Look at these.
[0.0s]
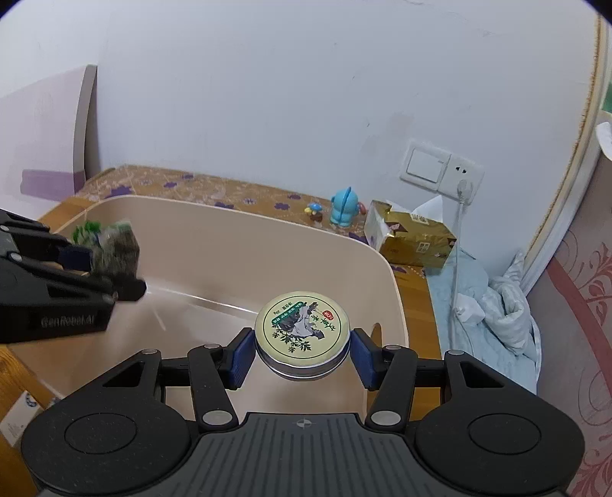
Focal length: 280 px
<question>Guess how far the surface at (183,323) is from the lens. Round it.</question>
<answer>~28 centimetres</answer>
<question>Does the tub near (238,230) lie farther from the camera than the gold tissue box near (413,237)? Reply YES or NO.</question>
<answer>NO</answer>
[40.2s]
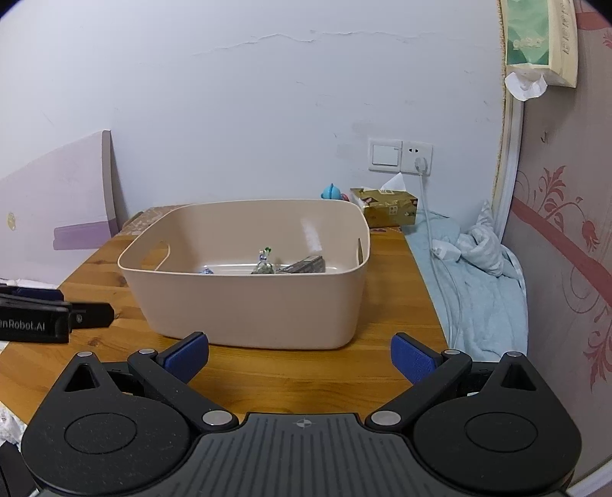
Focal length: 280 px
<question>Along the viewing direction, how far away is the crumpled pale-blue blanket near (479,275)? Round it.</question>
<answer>~55 centimetres</answer>
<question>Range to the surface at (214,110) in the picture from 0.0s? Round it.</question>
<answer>~52 centimetres</answer>
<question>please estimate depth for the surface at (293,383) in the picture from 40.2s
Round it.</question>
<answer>~29 centimetres</answer>
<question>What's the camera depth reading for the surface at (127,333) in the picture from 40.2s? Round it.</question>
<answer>~35 centimetres</answer>
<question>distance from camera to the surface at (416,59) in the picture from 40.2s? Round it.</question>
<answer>~54 centimetres</answer>
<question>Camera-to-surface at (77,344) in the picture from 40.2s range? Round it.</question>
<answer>~33 centimetres</answer>
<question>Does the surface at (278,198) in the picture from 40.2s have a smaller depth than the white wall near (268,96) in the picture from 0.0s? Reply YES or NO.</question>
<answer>NO</answer>
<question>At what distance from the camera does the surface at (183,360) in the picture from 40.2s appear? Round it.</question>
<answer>~10 centimetres</answer>
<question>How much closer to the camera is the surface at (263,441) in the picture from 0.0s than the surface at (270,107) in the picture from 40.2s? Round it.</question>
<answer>60 centimetres</answer>
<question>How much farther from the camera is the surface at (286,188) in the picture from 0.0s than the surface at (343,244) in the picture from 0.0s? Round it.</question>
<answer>~35 centimetres</answer>
